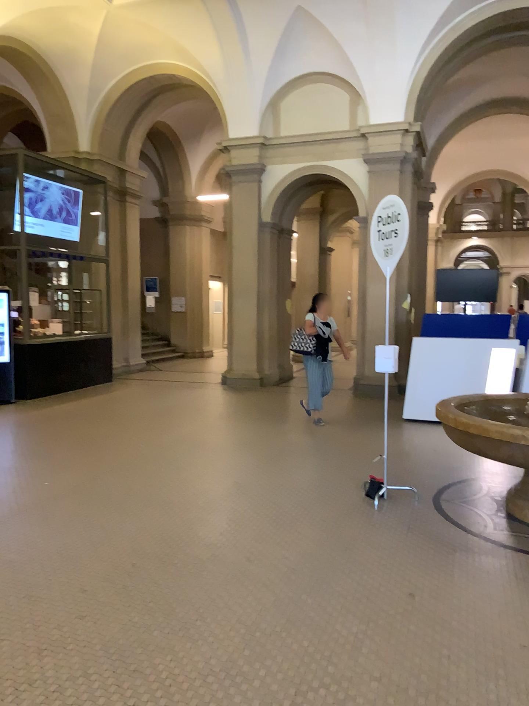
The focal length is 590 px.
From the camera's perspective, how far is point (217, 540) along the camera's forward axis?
152 inches

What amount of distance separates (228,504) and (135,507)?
71 centimetres

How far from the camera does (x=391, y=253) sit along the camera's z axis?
4.65 meters

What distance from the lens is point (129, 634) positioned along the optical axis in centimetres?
279

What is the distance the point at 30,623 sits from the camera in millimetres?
2875

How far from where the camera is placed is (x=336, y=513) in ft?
14.3

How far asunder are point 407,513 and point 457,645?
1620mm

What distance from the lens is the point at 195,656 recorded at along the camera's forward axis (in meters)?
2.63

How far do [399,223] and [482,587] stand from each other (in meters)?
2.66

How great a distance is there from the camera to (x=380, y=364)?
4629 mm

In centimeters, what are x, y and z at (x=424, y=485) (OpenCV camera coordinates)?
(134, 116, 486)

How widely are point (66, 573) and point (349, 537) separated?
71.0 inches

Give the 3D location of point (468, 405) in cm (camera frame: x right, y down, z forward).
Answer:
(153, 45, 437)

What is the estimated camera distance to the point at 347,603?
309 centimetres

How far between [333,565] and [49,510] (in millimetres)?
2173

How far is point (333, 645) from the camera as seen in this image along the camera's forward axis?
2.73m

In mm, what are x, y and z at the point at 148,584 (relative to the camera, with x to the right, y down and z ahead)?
(-639, 1334, 3266)
